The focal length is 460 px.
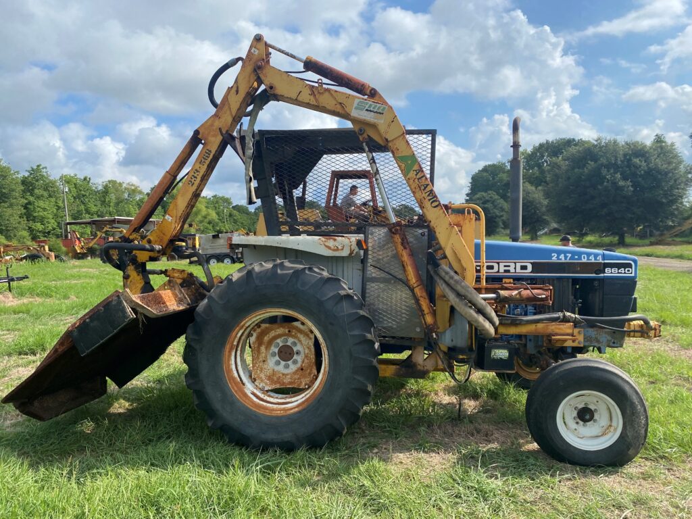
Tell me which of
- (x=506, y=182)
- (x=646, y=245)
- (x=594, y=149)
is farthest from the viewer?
(x=506, y=182)

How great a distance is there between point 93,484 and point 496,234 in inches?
1740

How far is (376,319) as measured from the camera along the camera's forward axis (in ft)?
12.6

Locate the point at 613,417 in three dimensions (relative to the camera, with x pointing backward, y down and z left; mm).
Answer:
(-3170, 1081, -1832)

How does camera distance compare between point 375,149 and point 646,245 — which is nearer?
point 375,149

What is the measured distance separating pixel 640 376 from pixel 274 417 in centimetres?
411

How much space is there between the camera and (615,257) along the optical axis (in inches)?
158

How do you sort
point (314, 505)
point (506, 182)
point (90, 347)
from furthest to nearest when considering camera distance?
1. point (506, 182)
2. point (90, 347)
3. point (314, 505)

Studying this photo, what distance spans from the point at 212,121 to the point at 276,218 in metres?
0.99

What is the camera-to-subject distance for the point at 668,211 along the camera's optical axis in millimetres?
33625

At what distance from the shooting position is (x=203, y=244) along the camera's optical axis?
4.27 metres

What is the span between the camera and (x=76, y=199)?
5347 cm

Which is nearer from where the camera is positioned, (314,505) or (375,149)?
(314,505)

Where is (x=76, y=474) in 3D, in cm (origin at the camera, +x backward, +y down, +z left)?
(-294, 136, 172)

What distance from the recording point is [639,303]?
901 centimetres

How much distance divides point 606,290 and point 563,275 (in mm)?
373

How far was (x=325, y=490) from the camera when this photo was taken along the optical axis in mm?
2768

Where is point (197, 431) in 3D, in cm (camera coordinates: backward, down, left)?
(-355, 132, 114)

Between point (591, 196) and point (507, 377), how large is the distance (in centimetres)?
3606

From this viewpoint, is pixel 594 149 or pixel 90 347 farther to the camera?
pixel 594 149

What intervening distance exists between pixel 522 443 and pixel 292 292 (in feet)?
6.77

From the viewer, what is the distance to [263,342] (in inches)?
147

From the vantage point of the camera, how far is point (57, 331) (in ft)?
21.4
